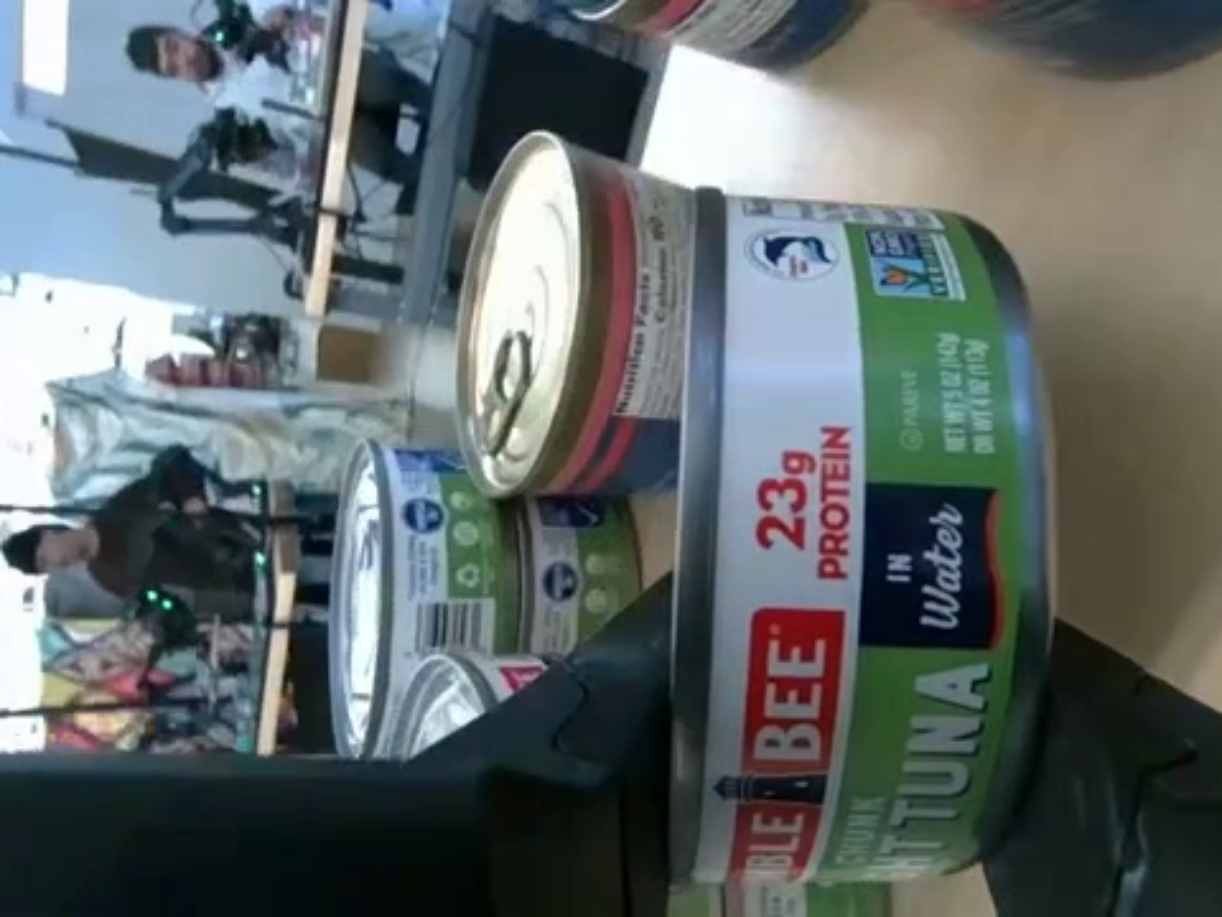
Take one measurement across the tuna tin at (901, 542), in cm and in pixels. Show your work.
Actual size ≈ 3.3 cm
Opposite edges: (678, 540), (1053, 544)
Apparent size = √((1053 - 678)² + (544 - 540)²) = 375 px
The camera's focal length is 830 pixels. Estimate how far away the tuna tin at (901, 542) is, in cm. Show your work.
Depth = focal length · actual size / apparent size = 830 · 3.3 / 375 = 7.3 cm
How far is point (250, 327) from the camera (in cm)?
364.0
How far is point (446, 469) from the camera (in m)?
0.21
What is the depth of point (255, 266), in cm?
351.5
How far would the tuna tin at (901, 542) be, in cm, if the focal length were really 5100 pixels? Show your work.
Depth = focal length · actual size / apparent size = 5100 · 3.3 / 375 = 44.9 cm
